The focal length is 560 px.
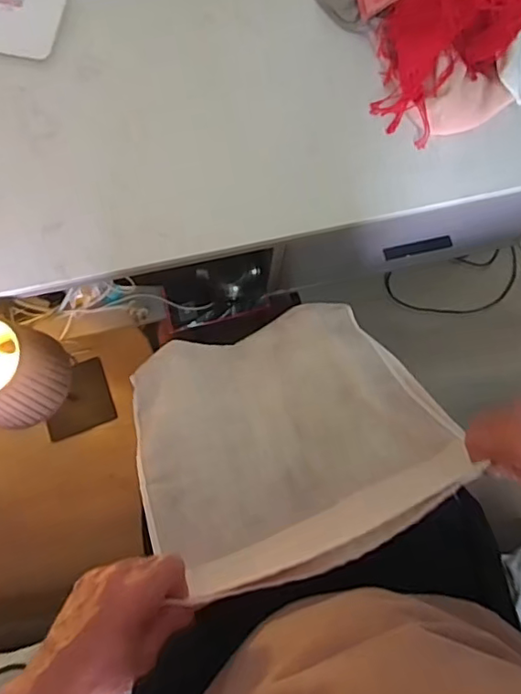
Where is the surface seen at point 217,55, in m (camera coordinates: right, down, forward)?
(-0.068, -0.458, 0.828)

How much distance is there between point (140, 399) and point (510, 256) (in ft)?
3.169

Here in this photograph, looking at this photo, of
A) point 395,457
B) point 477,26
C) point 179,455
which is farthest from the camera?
point 477,26

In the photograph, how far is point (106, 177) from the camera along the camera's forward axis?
762mm

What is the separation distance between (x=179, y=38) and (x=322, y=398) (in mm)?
614

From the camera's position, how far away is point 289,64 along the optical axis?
0.819m

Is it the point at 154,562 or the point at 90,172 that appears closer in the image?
the point at 154,562

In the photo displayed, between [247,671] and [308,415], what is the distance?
29.2 centimetres

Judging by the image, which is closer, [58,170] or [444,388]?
[58,170]

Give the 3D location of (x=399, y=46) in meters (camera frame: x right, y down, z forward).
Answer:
(0.203, -0.438, 0.767)

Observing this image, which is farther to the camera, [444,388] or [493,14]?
[444,388]

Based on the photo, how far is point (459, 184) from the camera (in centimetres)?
81.4

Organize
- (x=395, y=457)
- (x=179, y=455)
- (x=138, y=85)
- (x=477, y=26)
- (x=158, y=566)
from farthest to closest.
1. (x=138, y=85)
2. (x=477, y=26)
3. (x=179, y=455)
4. (x=395, y=457)
5. (x=158, y=566)

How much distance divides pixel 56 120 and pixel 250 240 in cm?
34.0

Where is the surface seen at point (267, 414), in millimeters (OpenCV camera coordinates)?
(8, 79, 694)

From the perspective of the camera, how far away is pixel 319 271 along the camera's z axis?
1142 mm

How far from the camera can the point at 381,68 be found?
0.821m

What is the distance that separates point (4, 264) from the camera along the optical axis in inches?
29.16

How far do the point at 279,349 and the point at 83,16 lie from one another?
60.8cm

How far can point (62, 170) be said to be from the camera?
0.759 meters

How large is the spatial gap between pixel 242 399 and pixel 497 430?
310 millimetres

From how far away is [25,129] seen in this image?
769 mm

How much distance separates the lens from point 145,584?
0.447 m
